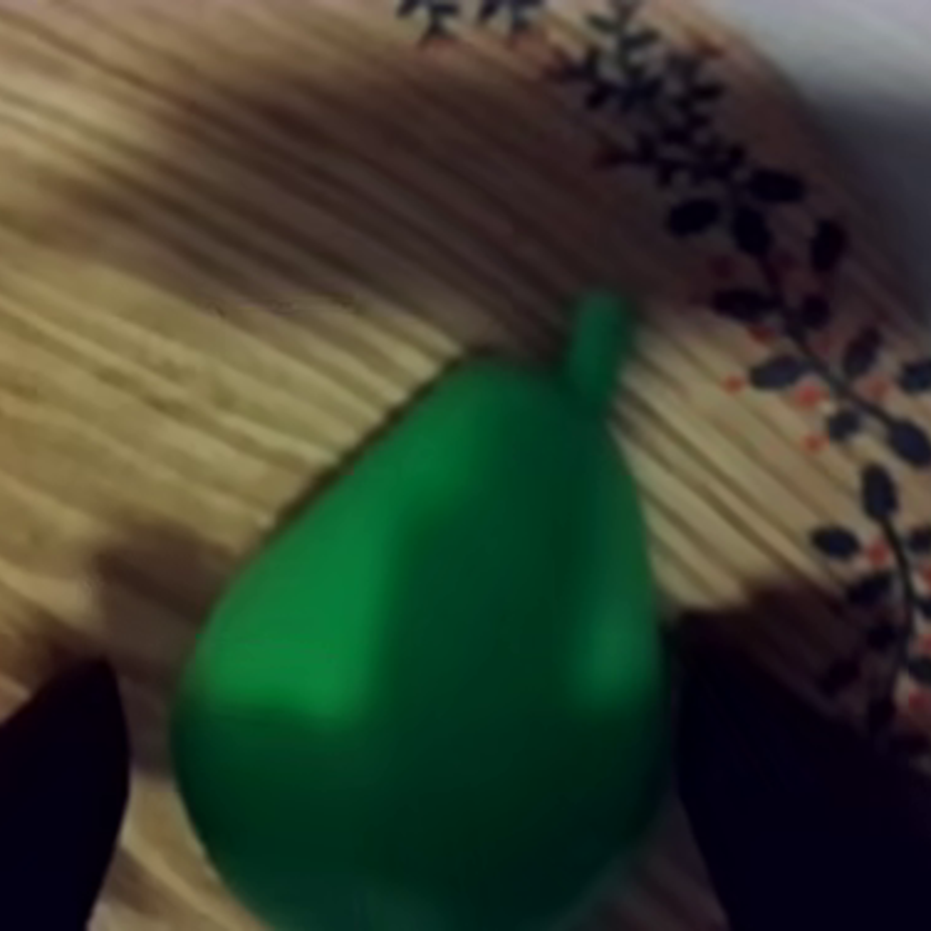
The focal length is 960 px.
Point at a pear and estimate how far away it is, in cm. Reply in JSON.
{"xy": [432, 620], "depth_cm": 11.4}
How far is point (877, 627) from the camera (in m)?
0.141
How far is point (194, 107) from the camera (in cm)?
14.7
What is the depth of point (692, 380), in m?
0.141
